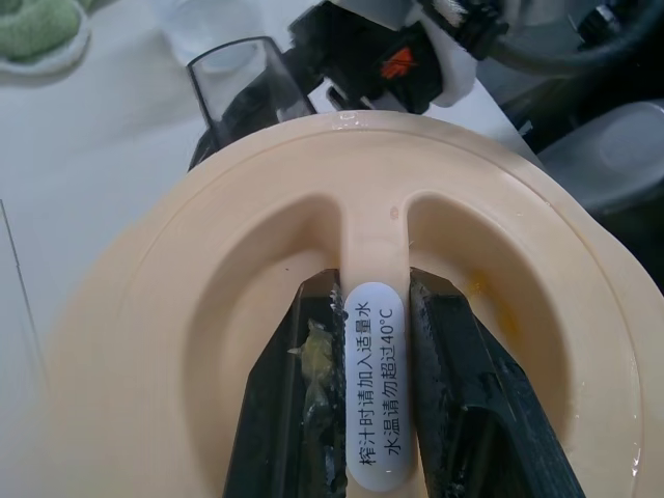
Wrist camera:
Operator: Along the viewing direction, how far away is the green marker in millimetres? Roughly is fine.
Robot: I don't see any green marker in this image.
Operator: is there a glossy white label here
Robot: Yes
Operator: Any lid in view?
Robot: Yes
